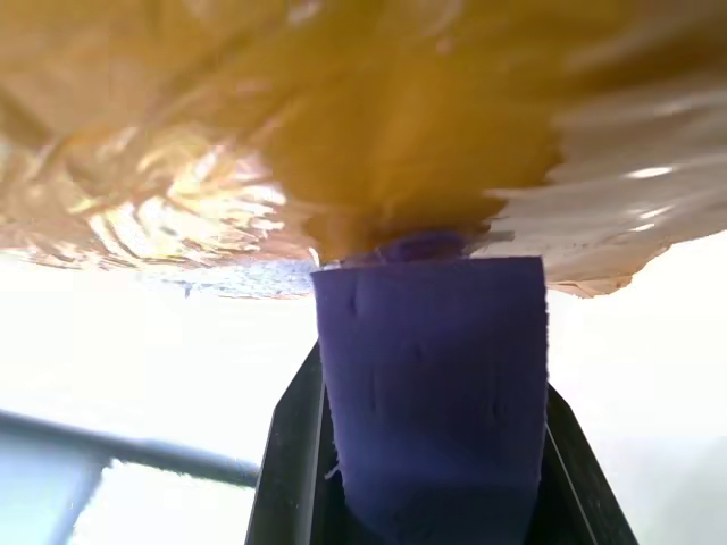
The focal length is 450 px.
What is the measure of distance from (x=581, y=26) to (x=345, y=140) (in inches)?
0.92

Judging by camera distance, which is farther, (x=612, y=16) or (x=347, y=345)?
(x=347, y=345)

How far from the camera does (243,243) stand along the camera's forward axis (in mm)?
87

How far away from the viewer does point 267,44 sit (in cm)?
3.7

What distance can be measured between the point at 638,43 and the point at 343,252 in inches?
2.06

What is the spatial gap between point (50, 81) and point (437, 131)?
0.039 m

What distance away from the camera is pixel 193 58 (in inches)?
1.53

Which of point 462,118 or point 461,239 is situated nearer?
point 462,118

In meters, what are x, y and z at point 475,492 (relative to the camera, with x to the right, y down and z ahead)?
(0.015, 0.029, 0.058)

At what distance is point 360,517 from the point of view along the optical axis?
60 mm

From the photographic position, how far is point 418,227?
6.7cm

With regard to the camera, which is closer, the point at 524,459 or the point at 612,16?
the point at 612,16

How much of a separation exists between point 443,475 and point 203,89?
0.053m

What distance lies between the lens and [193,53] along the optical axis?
3.8 centimetres

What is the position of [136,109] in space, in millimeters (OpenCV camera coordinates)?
(-24, -17, 46)

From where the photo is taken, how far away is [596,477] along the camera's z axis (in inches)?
2.46

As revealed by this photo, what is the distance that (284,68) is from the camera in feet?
0.128

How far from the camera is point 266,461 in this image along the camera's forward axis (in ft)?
0.208

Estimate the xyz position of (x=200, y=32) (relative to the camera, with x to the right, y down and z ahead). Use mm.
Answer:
(-14, -20, 37)

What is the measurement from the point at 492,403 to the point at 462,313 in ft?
0.041
